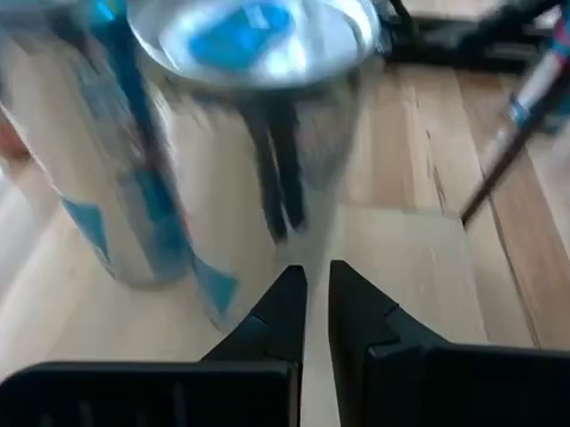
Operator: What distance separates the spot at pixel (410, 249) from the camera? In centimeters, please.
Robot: 20.8
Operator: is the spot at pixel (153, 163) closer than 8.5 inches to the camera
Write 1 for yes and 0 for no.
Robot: 1
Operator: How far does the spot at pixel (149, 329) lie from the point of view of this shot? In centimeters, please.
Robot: 17.5
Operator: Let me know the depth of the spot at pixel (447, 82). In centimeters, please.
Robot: 38.9
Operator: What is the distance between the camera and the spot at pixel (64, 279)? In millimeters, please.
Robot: 236
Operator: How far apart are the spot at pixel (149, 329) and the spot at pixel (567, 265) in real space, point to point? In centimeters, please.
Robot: 26.6
